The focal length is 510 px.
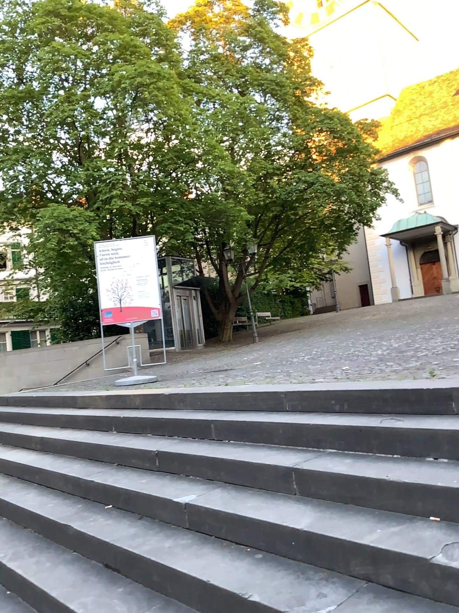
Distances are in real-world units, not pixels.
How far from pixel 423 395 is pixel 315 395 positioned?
2.61 ft

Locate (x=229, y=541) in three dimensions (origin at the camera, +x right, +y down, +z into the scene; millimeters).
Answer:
(5, 1184, 2498)

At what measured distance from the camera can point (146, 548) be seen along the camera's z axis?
2586 millimetres

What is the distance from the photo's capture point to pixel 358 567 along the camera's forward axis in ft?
6.44

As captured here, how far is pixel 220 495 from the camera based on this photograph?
2.79 m

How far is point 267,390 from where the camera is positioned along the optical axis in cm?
383

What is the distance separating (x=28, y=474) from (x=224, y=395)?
1.82m

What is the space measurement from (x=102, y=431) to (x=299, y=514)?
2.83 meters

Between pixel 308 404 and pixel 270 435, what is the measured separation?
13.7 inches

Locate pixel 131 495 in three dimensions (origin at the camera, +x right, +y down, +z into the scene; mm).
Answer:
(-616, 1242, 3229)

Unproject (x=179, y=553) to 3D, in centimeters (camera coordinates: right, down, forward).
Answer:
(-24, 122, 245)

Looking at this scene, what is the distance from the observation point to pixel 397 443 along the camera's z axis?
8.39 ft

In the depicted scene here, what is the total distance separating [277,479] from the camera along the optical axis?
270cm

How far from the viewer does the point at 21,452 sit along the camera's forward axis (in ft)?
15.4

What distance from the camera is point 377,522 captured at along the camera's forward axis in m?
2.12

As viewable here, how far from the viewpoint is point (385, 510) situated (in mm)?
2225

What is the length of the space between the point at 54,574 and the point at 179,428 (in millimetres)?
1466
